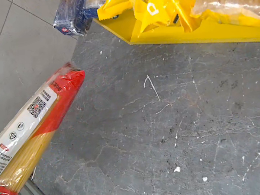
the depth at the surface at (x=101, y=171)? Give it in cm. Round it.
53cm.
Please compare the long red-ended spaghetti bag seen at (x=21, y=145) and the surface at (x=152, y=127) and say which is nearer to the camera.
The long red-ended spaghetti bag seen at (x=21, y=145).
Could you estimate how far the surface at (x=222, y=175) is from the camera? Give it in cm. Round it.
34cm.
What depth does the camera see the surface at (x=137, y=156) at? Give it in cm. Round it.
47cm.
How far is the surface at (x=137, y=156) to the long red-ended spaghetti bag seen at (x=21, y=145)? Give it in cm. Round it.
20cm.
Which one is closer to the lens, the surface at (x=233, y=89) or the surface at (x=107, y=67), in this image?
The surface at (x=233, y=89).
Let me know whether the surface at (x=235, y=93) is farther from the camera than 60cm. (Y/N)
N.
